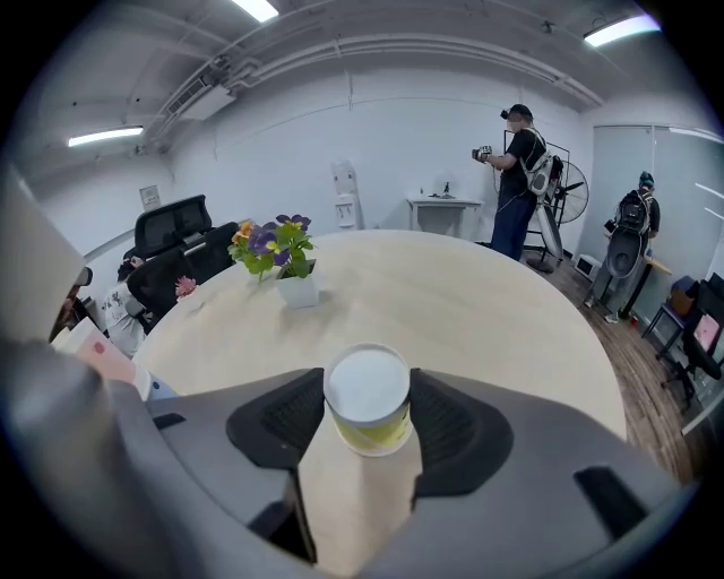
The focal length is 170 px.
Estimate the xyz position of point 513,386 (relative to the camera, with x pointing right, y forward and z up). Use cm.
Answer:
(15.9, 13.7, -10.8)

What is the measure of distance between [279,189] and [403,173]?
1.863 meters

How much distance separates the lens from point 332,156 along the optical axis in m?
2.010

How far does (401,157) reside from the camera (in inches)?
76.20

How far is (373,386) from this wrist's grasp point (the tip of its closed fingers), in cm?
1.8

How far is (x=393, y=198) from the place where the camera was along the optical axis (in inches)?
87.83

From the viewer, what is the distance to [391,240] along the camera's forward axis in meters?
0.560

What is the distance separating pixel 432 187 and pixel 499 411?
8.600 ft

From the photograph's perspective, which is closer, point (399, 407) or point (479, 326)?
point (399, 407)

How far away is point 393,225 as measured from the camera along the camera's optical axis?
2.428m

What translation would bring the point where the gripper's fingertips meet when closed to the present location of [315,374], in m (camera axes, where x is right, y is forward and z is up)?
(-0.023, -0.015, 0.002)

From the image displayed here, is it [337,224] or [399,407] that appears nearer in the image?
[399,407]

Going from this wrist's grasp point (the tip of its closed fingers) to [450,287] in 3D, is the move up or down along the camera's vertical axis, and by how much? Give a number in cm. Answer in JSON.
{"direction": "up", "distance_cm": 5.2}

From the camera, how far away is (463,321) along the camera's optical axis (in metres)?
0.229

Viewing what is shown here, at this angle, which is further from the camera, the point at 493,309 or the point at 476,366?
the point at 493,309

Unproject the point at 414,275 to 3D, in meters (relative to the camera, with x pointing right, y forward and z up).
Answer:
(0.100, 0.352, 0.025)

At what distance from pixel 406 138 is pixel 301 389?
2.692 metres

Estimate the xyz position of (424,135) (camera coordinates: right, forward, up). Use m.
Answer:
(0.755, 1.734, 1.989)

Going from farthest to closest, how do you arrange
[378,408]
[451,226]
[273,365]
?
[451,226], [273,365], [378,408]

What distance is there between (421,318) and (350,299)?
0.129m

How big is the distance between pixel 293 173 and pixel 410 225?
6.242 feet

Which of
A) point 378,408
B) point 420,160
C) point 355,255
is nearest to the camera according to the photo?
point 378,408

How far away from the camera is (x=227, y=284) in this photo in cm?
42.1

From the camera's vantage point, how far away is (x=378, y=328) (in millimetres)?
240

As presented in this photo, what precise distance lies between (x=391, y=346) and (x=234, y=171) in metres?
3.648

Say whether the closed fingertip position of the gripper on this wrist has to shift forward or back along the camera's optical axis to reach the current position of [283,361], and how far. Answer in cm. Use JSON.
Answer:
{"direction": "forward", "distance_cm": 9.7}

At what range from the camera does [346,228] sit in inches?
92.97
